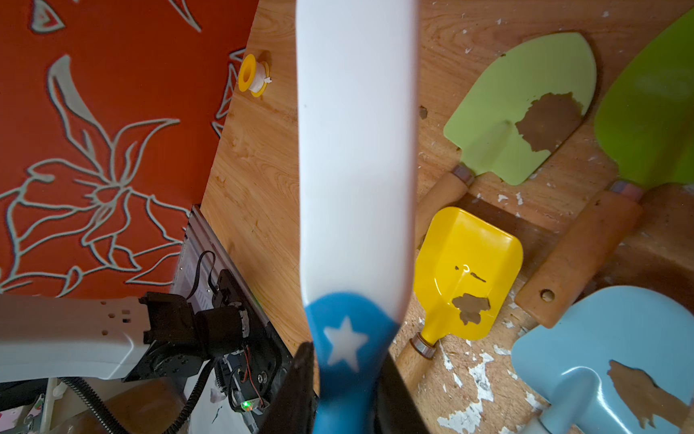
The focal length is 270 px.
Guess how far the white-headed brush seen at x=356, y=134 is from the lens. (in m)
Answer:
0.06 m.
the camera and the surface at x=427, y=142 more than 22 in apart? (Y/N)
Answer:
N.
